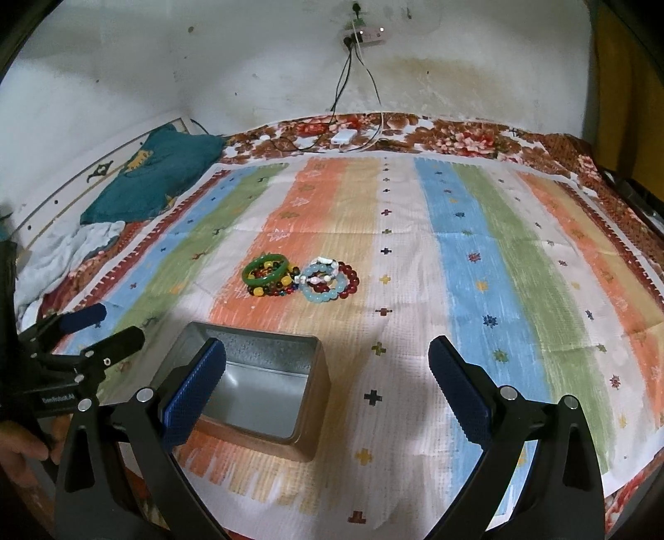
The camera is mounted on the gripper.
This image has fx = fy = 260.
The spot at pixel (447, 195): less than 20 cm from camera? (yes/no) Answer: No.
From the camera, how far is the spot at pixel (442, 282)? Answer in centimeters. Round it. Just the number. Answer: 32
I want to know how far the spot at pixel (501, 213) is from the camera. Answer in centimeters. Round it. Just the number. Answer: 43
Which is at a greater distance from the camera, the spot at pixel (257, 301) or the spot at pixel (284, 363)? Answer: spot at pixel (257, 301)
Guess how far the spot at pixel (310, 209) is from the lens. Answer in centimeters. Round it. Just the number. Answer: 51
